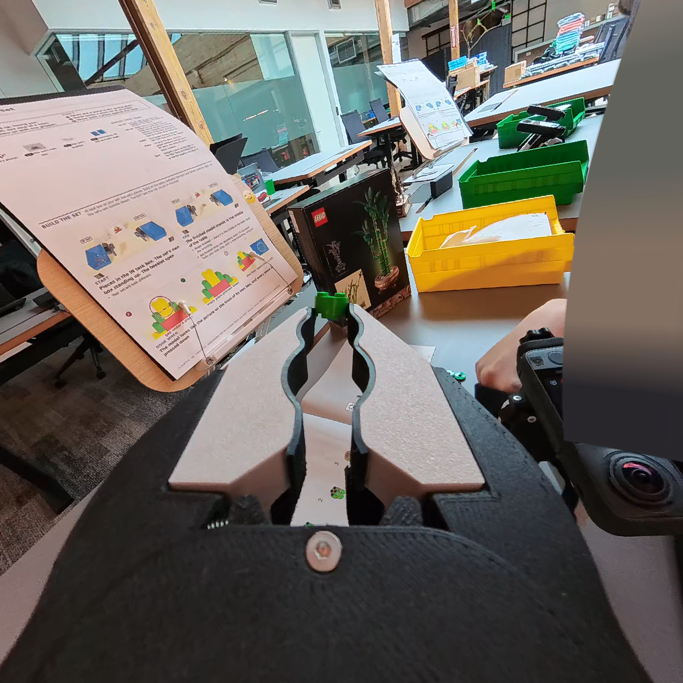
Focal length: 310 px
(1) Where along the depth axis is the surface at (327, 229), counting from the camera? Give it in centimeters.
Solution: It's roughly 52.2 cm from the lens.
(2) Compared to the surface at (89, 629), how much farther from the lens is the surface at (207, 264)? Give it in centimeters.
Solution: The surface at (207, 264) is farther by 42.5 cm.
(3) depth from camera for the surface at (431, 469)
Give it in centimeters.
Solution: 6.7 cm or so.
